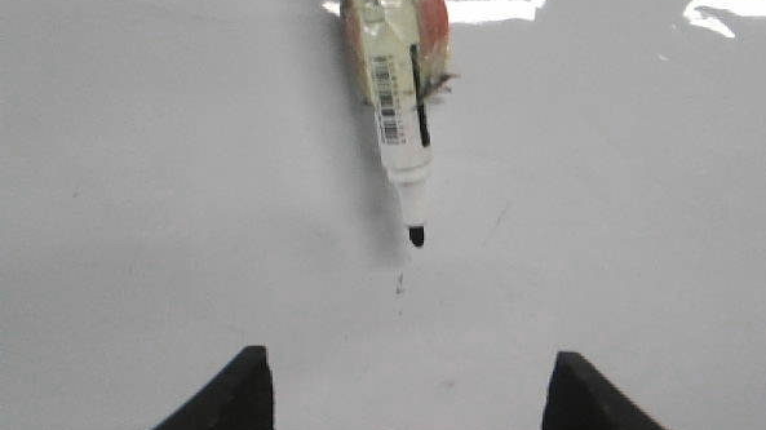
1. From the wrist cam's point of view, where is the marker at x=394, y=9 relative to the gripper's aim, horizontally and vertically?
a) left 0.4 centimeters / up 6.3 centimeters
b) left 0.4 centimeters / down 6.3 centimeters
a
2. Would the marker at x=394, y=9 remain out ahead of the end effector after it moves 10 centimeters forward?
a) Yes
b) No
b
